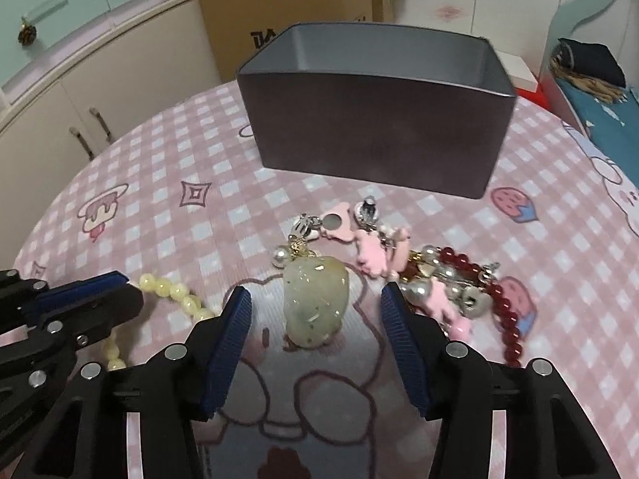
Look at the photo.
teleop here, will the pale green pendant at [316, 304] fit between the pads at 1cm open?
No.
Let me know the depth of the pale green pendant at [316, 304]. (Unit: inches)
5.0in.
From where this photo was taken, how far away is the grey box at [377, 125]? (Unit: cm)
14.3cm.
